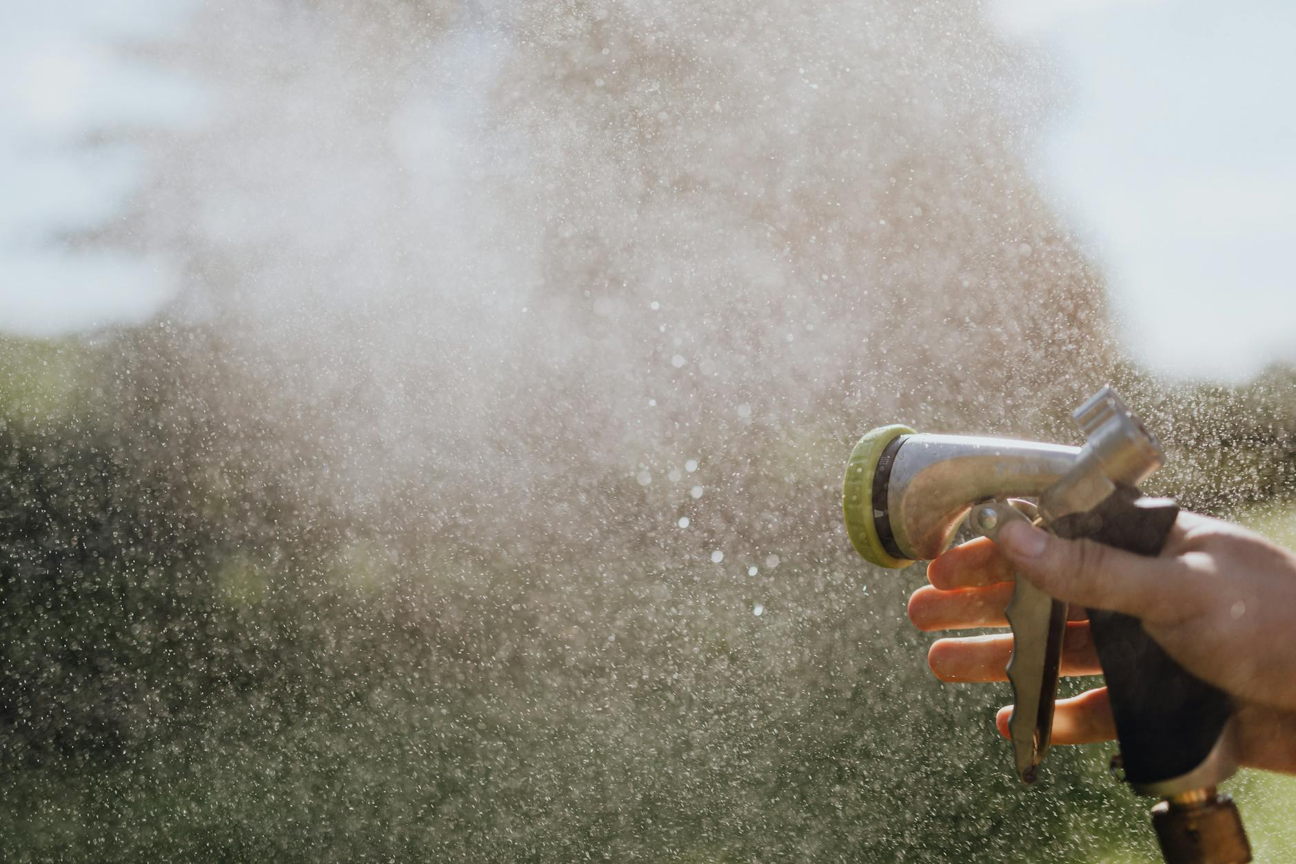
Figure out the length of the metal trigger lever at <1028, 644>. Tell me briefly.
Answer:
close to 10.6cm
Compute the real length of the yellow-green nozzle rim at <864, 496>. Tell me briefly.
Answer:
5.0cm end to end.
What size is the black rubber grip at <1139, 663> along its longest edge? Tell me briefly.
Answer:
Roughly 9.7cm.
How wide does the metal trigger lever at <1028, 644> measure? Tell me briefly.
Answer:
Looks like 1.9cm.
